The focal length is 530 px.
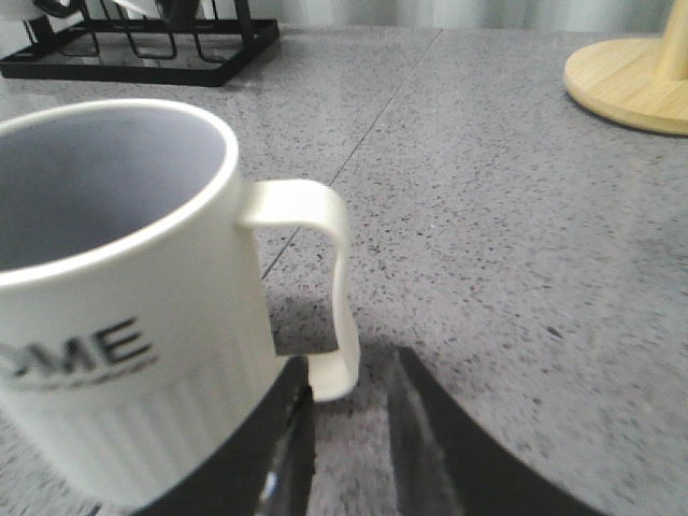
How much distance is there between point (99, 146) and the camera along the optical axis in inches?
5.94

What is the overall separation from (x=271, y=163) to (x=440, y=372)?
0.576 feet

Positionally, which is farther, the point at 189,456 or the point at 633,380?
the point at 633,380

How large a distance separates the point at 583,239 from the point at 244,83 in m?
0.286

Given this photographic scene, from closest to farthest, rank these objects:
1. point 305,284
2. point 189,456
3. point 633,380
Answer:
point 189,456 → point 633,380 → point 305,284

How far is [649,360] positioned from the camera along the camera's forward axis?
0.187m

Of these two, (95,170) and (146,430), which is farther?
(95,170)

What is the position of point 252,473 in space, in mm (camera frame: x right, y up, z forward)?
(-12, -30, 71)

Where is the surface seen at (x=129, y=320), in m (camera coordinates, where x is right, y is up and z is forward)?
(-0.043, -0.015, 0.108)

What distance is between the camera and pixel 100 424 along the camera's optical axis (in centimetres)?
12.7

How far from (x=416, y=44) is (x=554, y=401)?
0.362m

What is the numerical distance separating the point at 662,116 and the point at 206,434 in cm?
29.7

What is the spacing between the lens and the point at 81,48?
0.503 m

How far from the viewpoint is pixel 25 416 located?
12.6 cm

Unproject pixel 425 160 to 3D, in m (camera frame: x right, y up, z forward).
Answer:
(0.049, 0.049, 0.307)

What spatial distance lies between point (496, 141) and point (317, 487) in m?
0.230

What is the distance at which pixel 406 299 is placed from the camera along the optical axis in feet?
0.719

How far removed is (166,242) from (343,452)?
99 mm

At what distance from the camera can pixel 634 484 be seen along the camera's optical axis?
0.506 feet

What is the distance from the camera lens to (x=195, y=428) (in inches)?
5.50

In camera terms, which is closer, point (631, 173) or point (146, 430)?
point (146, 430)

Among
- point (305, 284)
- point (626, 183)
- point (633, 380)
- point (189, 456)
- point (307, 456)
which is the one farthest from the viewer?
point (626, 183)

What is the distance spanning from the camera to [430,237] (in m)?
0.250
